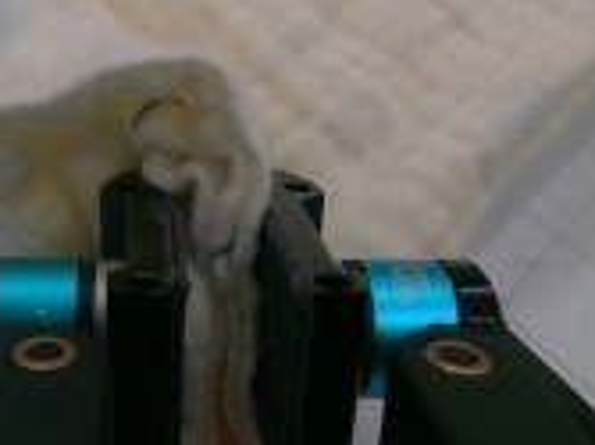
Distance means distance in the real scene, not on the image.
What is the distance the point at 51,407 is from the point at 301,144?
0.174 feet

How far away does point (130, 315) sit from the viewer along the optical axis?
7.4 cm

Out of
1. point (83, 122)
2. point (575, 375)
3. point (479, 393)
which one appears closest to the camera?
point (479, 393)

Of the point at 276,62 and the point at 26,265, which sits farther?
the point at 276,62

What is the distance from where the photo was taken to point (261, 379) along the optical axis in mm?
90

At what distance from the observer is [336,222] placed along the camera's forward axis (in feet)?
0.332

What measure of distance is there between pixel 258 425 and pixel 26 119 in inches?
1.79

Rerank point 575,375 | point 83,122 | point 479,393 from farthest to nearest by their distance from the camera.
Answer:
point 575,375, point 83,122, point 479,393

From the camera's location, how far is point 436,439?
6.7cm

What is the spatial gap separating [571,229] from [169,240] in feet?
0.279

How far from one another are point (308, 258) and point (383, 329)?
1.0 centimetres

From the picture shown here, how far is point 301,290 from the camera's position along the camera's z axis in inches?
3.10

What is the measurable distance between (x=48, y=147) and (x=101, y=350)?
34mm

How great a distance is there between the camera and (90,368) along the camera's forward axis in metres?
0.066

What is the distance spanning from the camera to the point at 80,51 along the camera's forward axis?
0.093 m

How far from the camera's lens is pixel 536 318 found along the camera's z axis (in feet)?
0.437

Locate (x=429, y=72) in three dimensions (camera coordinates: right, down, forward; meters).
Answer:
(0.017, -0.021, 0.113)

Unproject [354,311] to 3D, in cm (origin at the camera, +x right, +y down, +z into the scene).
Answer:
(0.5, 0.9, 7.8)

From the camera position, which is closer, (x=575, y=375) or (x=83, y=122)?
(x=83, y=122)

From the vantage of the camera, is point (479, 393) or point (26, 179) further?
point (26, 179)

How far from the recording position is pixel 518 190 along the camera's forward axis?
0.477 ft

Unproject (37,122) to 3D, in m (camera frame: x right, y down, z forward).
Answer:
(-0.032, -0.012, 0.090)

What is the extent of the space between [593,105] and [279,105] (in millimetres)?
80
